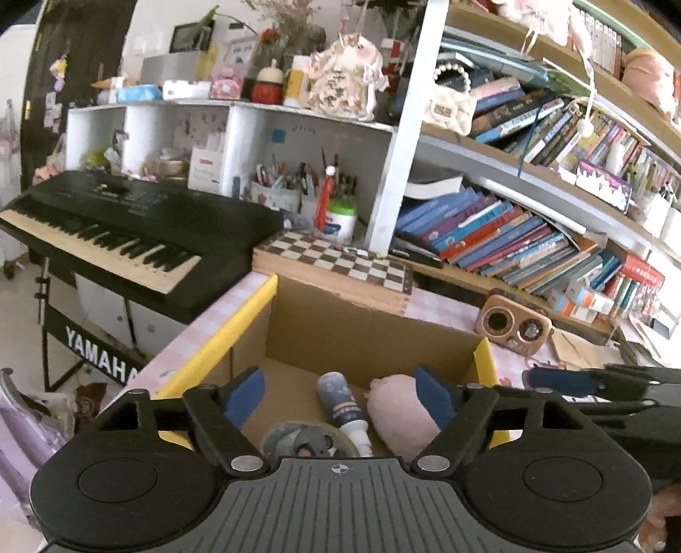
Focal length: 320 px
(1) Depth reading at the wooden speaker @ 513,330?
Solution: 0.500 metres
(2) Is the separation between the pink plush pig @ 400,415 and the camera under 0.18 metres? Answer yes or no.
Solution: No
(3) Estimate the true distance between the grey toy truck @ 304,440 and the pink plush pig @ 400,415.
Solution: 0.095 metres
